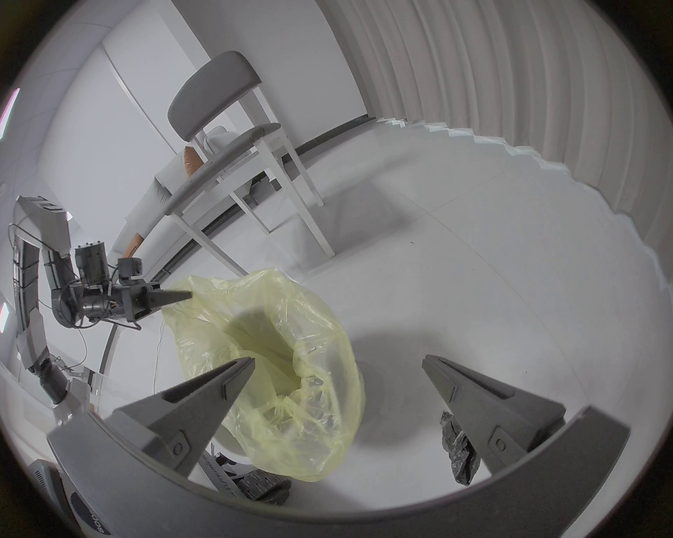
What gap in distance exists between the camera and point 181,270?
132.5 centimetres

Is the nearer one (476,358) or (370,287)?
(476,358)

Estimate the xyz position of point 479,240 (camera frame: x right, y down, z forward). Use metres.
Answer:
(0.405, -0.083, 0.426)

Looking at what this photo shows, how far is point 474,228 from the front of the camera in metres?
0.454

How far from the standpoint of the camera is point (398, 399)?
0.309 m

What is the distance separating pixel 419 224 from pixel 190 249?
1.999 m

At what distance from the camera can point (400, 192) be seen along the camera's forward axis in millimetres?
690

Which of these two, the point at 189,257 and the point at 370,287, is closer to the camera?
the point at 370,287

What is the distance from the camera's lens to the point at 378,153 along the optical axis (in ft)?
3.334

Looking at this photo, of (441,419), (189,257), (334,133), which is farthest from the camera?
(334,133)

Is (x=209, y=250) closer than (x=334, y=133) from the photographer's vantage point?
Yes

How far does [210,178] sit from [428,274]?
0.594 m

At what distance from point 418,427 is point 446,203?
25.62 inches

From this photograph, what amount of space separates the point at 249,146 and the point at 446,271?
0.556 metres

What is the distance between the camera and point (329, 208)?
0.829 m

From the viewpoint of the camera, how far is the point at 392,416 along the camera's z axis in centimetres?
29.2

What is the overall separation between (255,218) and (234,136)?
0.876 metres

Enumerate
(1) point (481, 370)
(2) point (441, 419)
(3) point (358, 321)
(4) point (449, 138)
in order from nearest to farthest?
(2) point (441, 419), (1) point (481, 370), (3) point (358, 321), (4) point (449, 138)

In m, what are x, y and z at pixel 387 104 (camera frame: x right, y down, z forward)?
(0.468, -1.488, 1.253)

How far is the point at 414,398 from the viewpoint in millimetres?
297

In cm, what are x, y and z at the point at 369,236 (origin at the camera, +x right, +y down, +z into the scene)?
(11.4, -11.5, 61.3)

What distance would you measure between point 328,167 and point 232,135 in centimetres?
79.9

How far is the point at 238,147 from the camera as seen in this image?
31.6 centimetres
